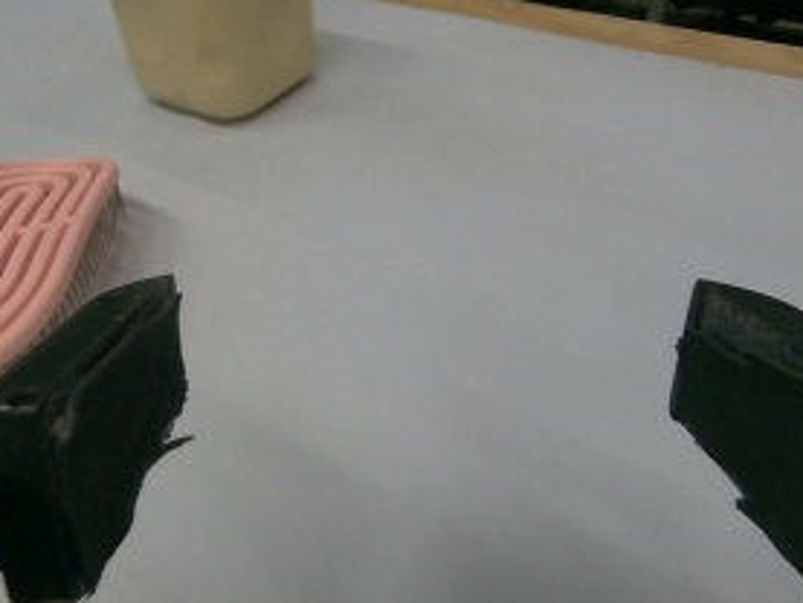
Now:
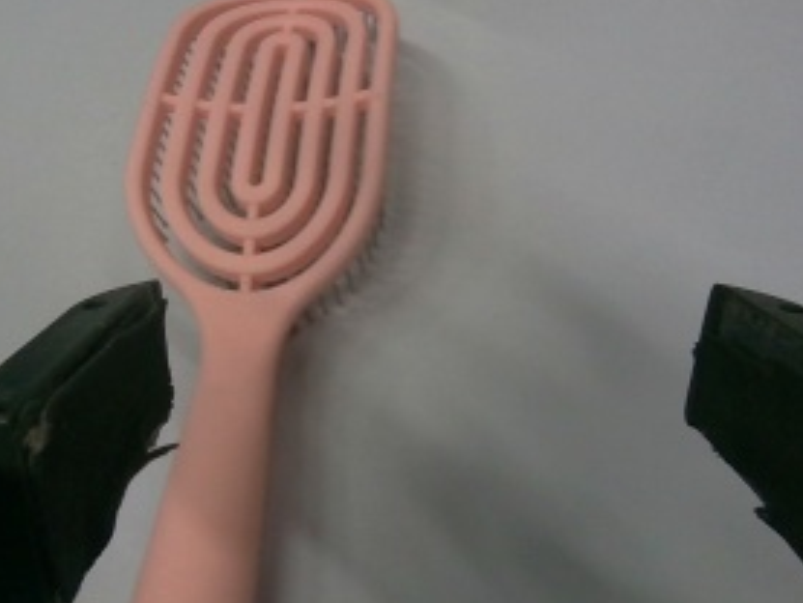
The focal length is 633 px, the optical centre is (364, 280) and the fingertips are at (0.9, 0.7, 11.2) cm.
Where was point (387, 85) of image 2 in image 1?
[89, 210]
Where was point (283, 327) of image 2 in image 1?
out of view
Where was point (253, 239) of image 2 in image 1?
out of view
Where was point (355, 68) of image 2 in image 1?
[71, 202]
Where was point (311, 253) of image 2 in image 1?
[0, 329]
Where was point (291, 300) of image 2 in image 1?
out of view
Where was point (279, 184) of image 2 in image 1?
out of view
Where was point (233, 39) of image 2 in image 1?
out of view
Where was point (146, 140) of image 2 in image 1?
out of view
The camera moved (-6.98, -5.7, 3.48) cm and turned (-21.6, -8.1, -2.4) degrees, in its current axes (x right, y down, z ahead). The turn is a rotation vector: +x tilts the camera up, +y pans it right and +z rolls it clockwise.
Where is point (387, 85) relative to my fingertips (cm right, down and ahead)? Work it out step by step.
Same point in image 1: (89, 210)
Lens distortion: small
With the camera's turn undone = (89, 210) rotated by (21.6, 8.1, 2.4) degrees = (173, -55)
Disparity in x = 173 - 387 = -214 px
Pixels from centre = 173 - 364 = -191 px
Depth = (focal length * move right - pixels from centre * move ahead) / disparity = (633 * (-6.98) - (-191) * 3.48) / (-214) = (-4418.34 - (-664.68)) / (-214) = -3753.66 / (-214) = 17.5 cm
Right of the camera = (x - centre x) * depth / focal length = (387 - 364) * 17.5 / 633 = 0.6 cm
Down from the camera = (y - centre y) * depth / focal length = (85 - 280) * 17.5 / 633 = -5.4 cm
From the fingertips = (right, down, depth) - fingertips = (0.6, -5.4, 17.5) - (0.9, 0.7, 11.2) = (-0.3, -6.1, 6.3) cm
Between the fingers? no
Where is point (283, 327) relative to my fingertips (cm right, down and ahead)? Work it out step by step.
Same point in image 1: out of view, so can't triangulate
Estimated depth: about 16.1 cm
Right of the camera = (x - centre x) * depth / focal length = (283 - 364) * 16.1 / 633 = -2.1 cm
Down from the camera = (y - centre y) * depth / focal length = (327 - 280) * 16.1 / 633 = 1.2 cm
From the fingertips = (right, down, depth) - fingertips = (-2.1, 1.2, 16.1) - (0.9, 0.7, 11.2) = (-3.0, 0.5, 4.9) cm
Between the fingers? no
